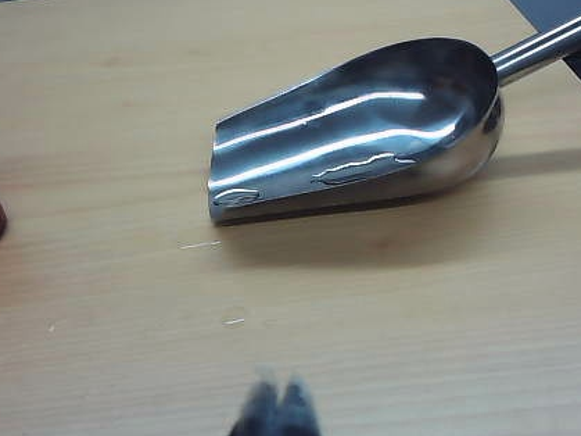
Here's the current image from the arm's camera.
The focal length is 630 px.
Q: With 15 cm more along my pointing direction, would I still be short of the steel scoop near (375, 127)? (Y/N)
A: Y
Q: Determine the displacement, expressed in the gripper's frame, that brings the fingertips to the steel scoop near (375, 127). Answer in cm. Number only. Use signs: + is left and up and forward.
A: [-2.3, -9.4, 25.0]
